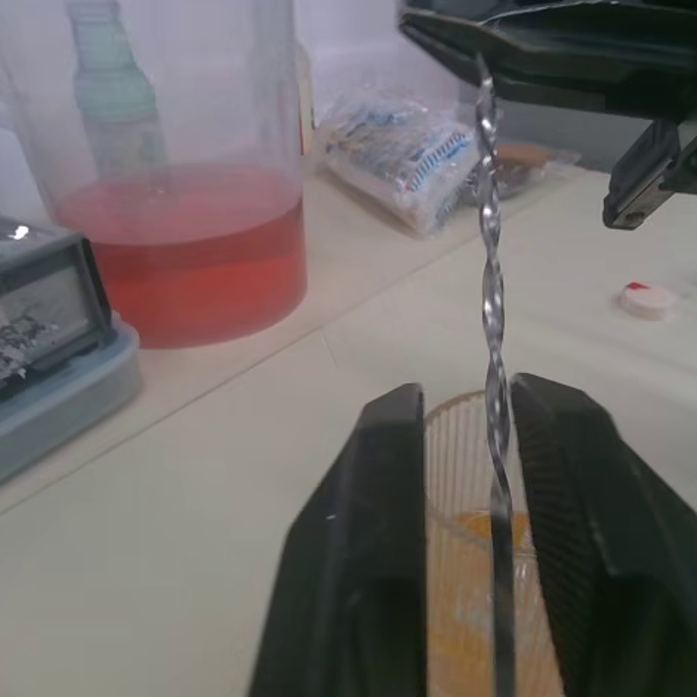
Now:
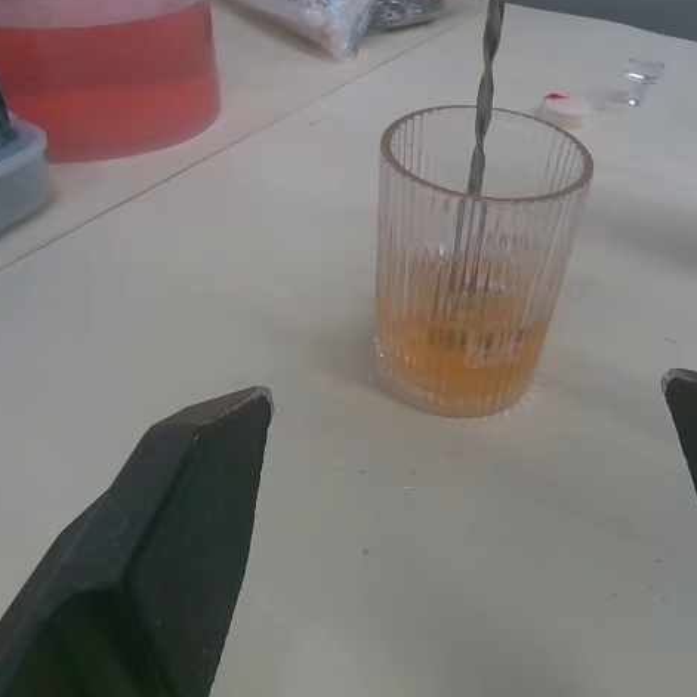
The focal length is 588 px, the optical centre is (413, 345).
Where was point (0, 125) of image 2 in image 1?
[102, 329]
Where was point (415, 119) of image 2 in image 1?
[456, 400]
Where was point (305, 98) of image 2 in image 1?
[386, 280]
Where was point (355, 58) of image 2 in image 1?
[440, 236]
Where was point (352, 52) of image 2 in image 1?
[438, 229]
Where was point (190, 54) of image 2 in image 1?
[279, 252]
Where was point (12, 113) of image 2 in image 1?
[115, 312]
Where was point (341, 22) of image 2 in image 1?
[427, 206]
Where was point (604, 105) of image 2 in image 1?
[689, 293]
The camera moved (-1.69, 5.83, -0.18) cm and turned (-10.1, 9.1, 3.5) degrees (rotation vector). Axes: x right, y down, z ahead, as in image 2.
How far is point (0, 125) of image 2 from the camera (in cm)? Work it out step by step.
Match in image 1: (102, 329)
Lens distortion: small
Without the rotation = (102, 329) rotated by (10.1, -9.1, -3.5) degrees = (-41, 241)
Shift in y = 241 - 125 = 116 px
Pixels from centre = 241 - 345 = -104 px
Depth = (focal length · move down - pixels from centre · move ahead) / shift = (588 · 5.83 - (-104) · (-0.18)) / 116 = (3428.04 - 18.72) / 116 = 3409.32 / 116 = 29.4 cm
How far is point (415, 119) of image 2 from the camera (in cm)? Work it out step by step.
Match in image 1: (456, 400)
Lens distortion: small
Without the rotation = (456, 400) rotated by (10.1, -9.1, -3.5) degrees = (362, 296)
Shift in y = 296 - 119 = 177 px
Pixels from centre = 296 - 345 = -49 px
Depth = (focal length · move down - pixels from centre · move ahead) / shift = (588 · 5.83 - (-49) · (-0.18)) / 177 = (3428.04 - 8.82) / 177 = 3419.22 / 177 = 19.3 cm
